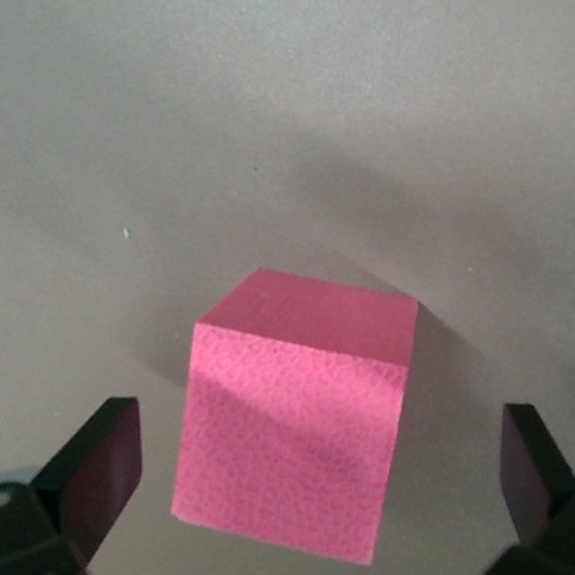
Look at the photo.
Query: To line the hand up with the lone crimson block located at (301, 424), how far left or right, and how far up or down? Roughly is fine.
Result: 6 mm left, then 1 mm up
